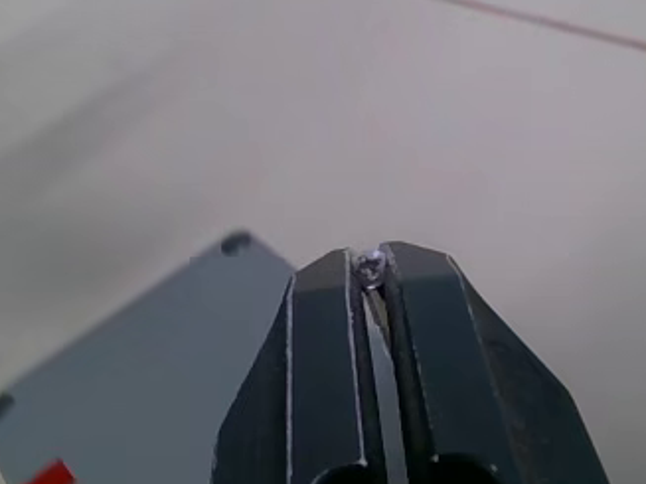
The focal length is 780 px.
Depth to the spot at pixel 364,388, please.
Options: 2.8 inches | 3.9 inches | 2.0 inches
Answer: 2.8 inches
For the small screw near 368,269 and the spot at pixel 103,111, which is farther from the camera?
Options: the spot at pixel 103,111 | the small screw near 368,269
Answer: the spot at pixel 103,111
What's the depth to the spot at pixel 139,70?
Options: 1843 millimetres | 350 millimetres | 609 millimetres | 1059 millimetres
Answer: 350 millimetres
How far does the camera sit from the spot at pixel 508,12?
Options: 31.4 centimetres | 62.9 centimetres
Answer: 31.4 centimetres
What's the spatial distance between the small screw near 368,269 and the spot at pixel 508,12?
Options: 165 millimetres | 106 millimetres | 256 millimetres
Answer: 256 millimetres
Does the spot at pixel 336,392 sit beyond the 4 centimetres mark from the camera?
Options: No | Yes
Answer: Yes
